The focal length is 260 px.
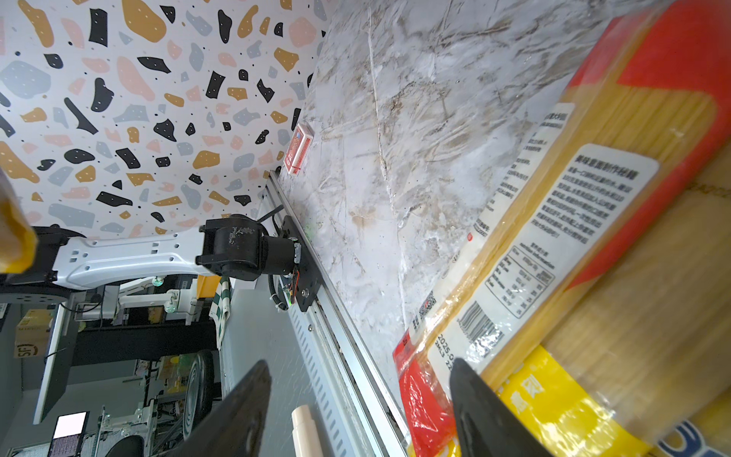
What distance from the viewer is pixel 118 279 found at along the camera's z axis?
1.213 feet

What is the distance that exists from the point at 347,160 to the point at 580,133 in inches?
11.82

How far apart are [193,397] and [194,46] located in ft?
3.911

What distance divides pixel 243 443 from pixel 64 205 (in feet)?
2.498

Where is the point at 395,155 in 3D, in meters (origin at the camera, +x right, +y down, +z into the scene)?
(0.043, -0.080, 0.315)

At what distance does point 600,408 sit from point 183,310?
1.480 meters

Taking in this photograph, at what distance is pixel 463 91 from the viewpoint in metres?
0.252

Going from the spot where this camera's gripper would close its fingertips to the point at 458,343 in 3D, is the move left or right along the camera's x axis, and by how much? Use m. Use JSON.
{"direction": "right", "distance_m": 0.067}

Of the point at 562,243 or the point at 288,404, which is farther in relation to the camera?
the point at 288,404

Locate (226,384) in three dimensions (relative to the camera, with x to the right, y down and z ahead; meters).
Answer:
(-0.370, 0.411, 0.710)

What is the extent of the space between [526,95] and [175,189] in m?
0.716

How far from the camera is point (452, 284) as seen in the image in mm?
194

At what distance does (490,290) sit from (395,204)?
157mm

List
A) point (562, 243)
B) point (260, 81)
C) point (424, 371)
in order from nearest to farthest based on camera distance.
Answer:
point (562, 243) < point (424, 371) < point (260, 81)

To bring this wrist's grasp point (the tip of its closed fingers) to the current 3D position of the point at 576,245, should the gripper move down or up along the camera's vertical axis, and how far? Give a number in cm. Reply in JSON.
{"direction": "up", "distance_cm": 4.1}

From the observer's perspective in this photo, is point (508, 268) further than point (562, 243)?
Yes

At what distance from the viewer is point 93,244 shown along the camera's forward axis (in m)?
0.367

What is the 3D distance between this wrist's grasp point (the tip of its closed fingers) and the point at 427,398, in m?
0.121

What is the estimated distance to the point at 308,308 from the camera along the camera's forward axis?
41.3 cm

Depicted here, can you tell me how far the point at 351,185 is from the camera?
0.381 m

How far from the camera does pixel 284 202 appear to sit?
1.903ft

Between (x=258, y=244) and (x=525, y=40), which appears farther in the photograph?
(x=258, y=244)

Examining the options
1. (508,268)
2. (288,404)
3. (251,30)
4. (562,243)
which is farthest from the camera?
(251,30)

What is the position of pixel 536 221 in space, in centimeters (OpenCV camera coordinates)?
(10.4, -0.2, 15.1)

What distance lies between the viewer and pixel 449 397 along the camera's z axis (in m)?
0.170

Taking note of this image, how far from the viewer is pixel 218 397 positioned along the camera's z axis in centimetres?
102.2

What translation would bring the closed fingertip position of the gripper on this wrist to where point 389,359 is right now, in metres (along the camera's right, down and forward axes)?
(0.032, 0.083, 0.179)
